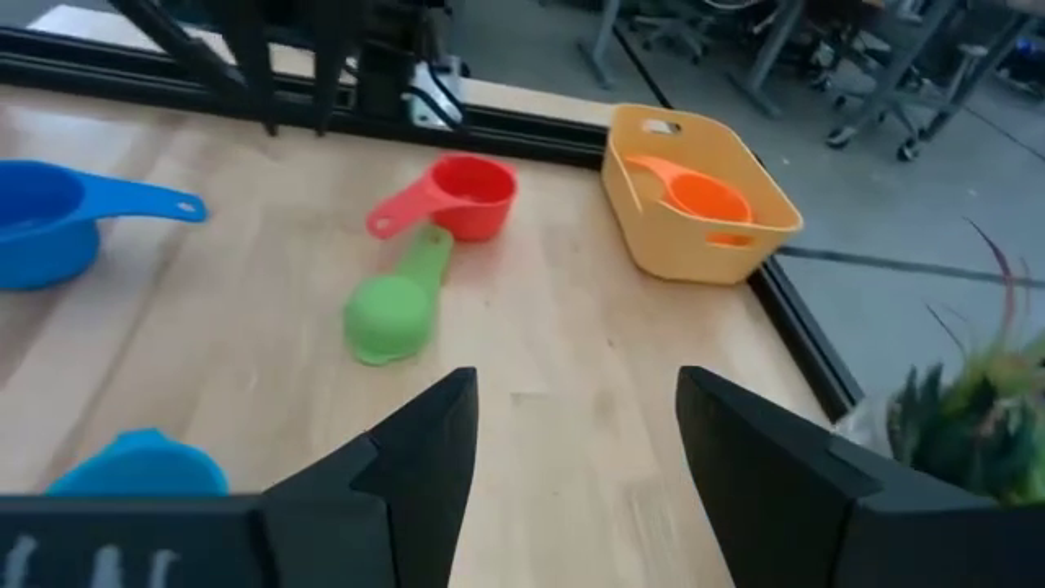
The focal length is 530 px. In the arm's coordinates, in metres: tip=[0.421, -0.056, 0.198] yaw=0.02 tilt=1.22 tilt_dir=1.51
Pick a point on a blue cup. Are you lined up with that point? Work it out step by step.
Blue cup: at (147, 466)
Where the gripper would land if lowered straight down: below the picture
Gap right in the picture ≈ -0.151 m
Gap up in the picture ≈ 0.059 m
Picture right, in the arm's axes = (cos(yaw), sin(yaw)) = (cos(0.02), sin(0.02)) = (1.000, 0.020)
Picture up, in the arm's axes = (-sin(yaw), cos(yaw)) = (-0.020, 1.000)
Move = gap right * picture right + gap up * picture up = -0.151 * (1.000, 0.020) + 0.059 * (-0.020, 1.000) = (-0.152, 0.056) m
Target = tip + move = (0.421, -0.056) + (-0.152, 0.056) = (0.269, 0.000) m
Distance to move = sqrt((-0.152)^2 + 0.056^2) = 0.162 m
Lined up (within 0.02 m)? 0.162 >= 0.02, so no
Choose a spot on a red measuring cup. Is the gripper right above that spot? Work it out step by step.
Red measuring cup: at (462, 213)
Where the gripper would land if lowered straight down: below the picture
Gap right in the picture ≈ -0.028 m
Gap up in the picture ≈ 0.295 m
Picture right, in the arm's axes = (cos(yaw), sin(yaw)) = (cos(0.02), sin(0.02)) = (1.000, 0.020)
Picture up, in the arm's axes = (-sin(yaw), cos(yaw)) = (-0.020, 1.000)
Move = gap right * picture right + gap up * picture up = -0.028 * (1.000, 0.020) + 0.295 * (-0.020, 1.000) = (-0.034, 0.294) m
Target = tip + move = (0.421, -0.056) + (-0.034, 0.294) = (0.387, 0.238) m
Distance to move = sqrt((-0.034)^2 + 0.294^2) = 0.296 m
Lined up (within 0.02 m)? 0.296 >= 0.02, so no
